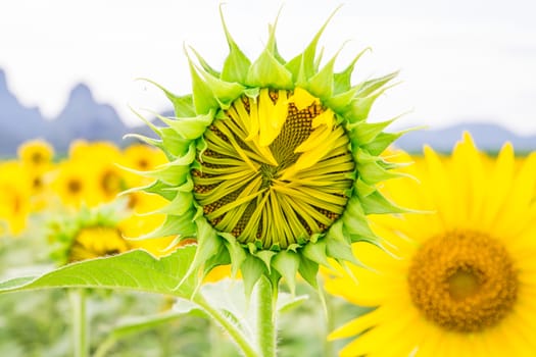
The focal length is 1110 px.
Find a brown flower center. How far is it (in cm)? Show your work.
Position in the image: (464, 281)
Edges: (409, 267), (517, 294)
Span in pixels = sqrt((517 - 409)^2 + (294 - 267)^2) = 111 px
True span: about 9.0 cm
Distance from the camera = focal length * true span / span in pixels = 1110 * 9.0 / 111 = 90.0 cm
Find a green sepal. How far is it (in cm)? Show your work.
Position in the image: (234, 59)
Edges: (221, 7), (239, 82)
Span in pixels = sqrt((239 - 221)^2 + (82 - 7)^2) = 77 px
True span: about 4.3 cm
Distance from the camera = focal length * true span / span in pixels = 1110 * 4.3 / 77 = 62.0 cm
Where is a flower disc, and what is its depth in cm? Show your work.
Position in the image: (268, 171)
Edges: (204, 206), (347, 137)
Span in pixels = sqrt((347 - 204)^2 + (206 - 137)^2) = 159 px
True span: about 9.1 cm
Distance from the camera = focal length * true span / span in pixels = 1110 * 9.1 / 159 = 63.5 cm
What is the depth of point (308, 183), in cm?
63.4
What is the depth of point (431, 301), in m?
0.897
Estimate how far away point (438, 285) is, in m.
0.903
